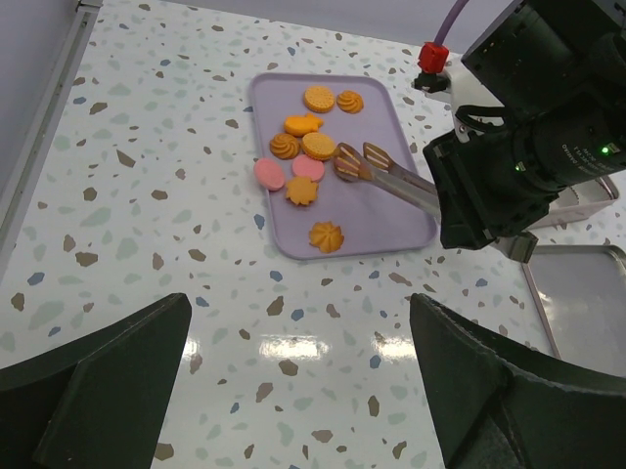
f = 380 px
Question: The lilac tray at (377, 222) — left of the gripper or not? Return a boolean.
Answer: false

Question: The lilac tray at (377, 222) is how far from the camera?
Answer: around 50.2 centimeters

